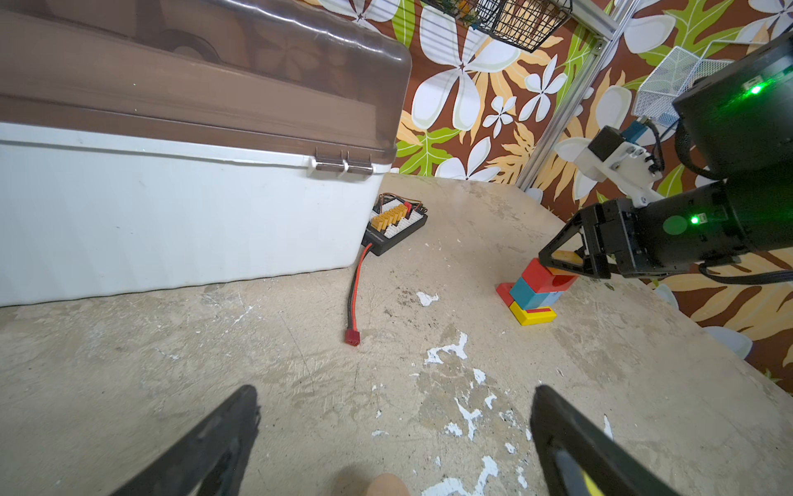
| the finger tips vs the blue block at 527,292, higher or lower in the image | lower |
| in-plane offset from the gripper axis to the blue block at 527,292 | 7 in to the right and 5 in down |
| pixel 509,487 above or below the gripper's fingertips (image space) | below |
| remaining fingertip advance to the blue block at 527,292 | 9 in |
